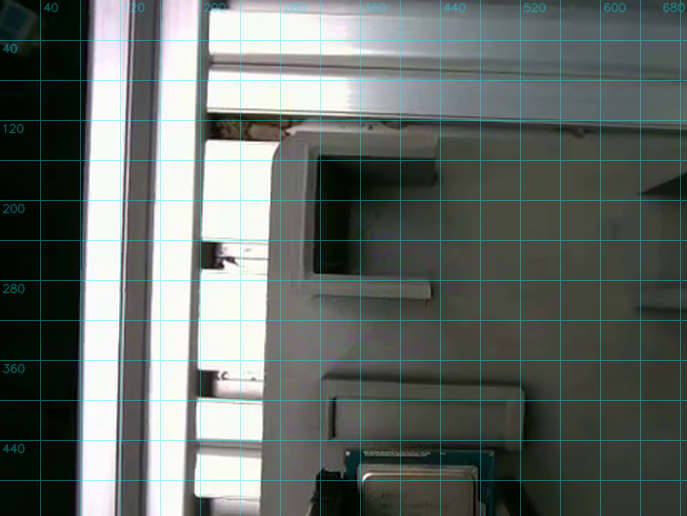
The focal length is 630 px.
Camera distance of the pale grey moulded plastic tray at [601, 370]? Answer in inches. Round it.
7 inches
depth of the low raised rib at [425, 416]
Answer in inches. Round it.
7 inches
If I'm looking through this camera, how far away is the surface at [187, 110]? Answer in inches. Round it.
8 inches
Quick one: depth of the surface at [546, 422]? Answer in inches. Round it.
7 inches
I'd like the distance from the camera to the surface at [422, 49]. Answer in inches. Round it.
8 inches
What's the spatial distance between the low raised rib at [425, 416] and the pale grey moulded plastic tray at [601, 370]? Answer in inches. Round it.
2 inches
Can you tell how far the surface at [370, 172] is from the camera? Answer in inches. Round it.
7 inches
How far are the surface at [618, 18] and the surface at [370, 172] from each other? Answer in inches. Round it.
4 inches
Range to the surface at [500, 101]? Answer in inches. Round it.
7 inches
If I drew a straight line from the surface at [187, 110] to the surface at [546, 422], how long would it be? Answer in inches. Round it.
6 inches
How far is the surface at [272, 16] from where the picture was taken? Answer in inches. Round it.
8 inches
